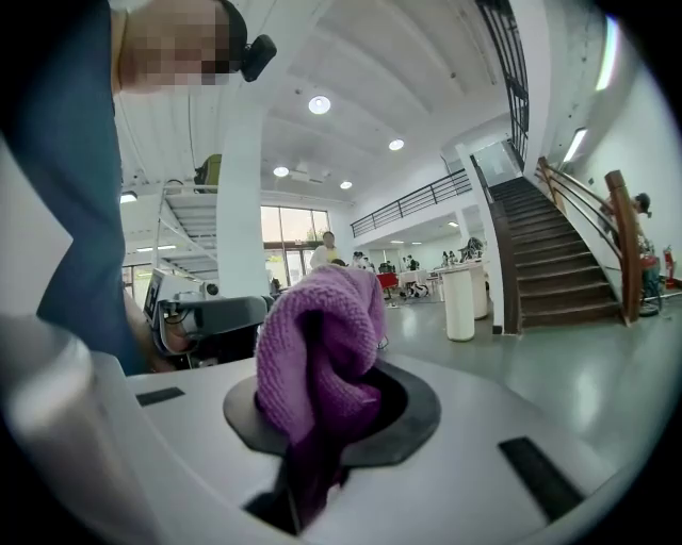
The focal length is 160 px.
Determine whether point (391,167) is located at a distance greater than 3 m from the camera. yes
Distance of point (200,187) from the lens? around 0.88 m
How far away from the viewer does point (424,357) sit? around 1.30 m
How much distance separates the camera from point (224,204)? around 0.77 m
